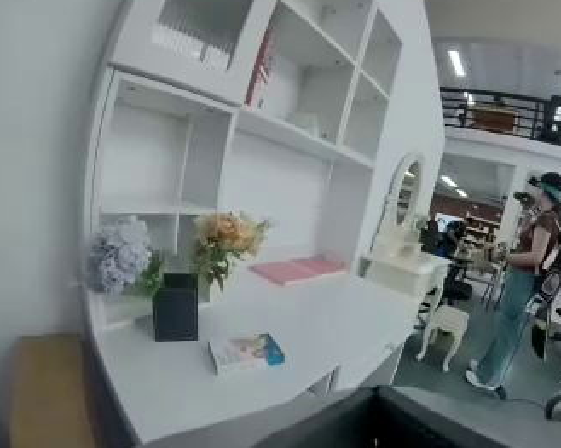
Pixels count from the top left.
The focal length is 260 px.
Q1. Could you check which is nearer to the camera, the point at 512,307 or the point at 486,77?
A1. the point at 512,307

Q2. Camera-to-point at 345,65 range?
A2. roughly 893mm

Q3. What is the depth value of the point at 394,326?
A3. roughly 735mm

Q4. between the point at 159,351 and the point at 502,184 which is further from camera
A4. the point at 502,184

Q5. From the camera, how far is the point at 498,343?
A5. roughly 1183mm

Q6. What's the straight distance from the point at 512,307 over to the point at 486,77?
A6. roughly 4753mm

